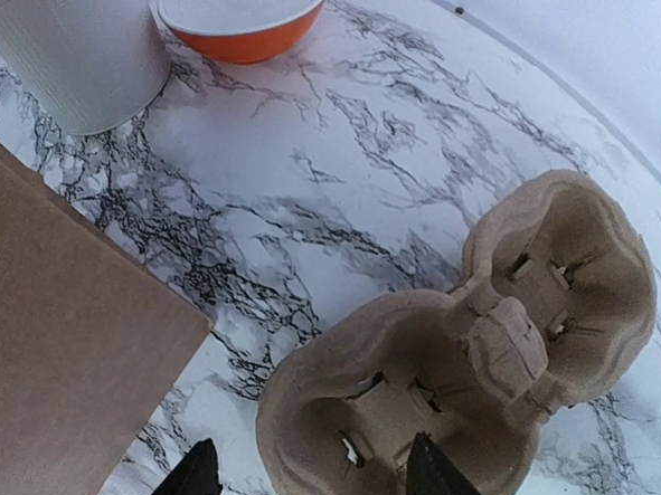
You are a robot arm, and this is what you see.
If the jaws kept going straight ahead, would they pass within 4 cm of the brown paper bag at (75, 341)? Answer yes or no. no
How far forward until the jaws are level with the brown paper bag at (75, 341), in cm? 2.3
